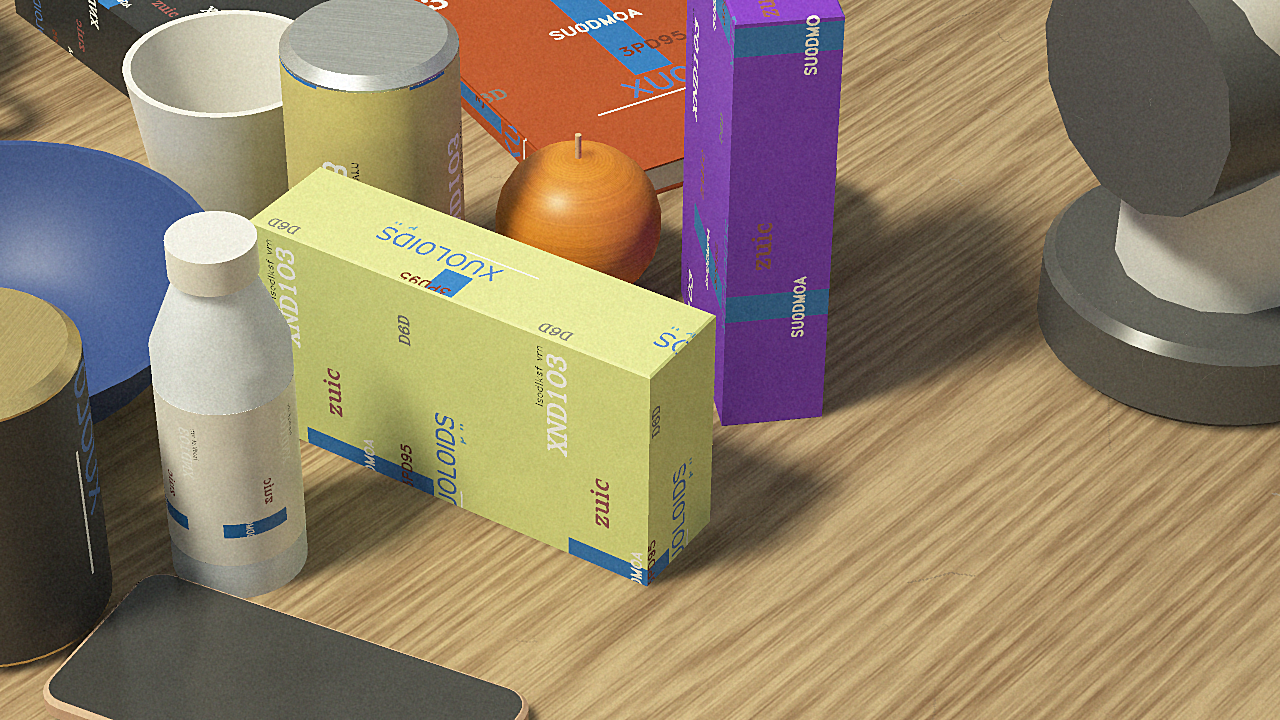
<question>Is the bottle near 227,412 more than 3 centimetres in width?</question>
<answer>yes</answer>
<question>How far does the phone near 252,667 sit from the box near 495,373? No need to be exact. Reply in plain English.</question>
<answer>The Euclidean distance from the box near 495,373 to the phone near 252,667 measures 13 centimetres.</answer>
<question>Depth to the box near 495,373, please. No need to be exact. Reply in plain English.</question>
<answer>The box near 495,373 has a depth from the camera of 102 centimetres.</answer>
